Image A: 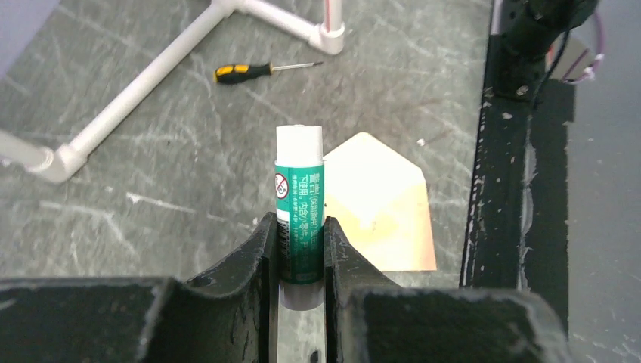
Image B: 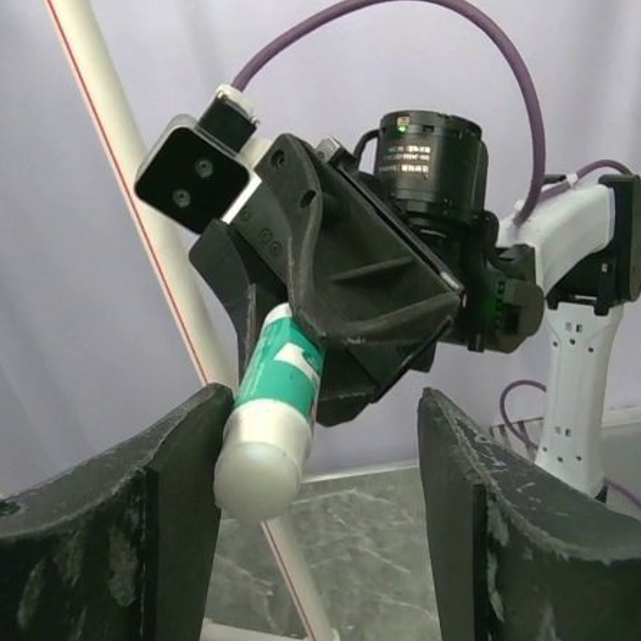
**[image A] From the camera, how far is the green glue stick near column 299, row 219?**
0.122 m or so.

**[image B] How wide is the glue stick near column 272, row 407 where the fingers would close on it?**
About 0.018 m across.

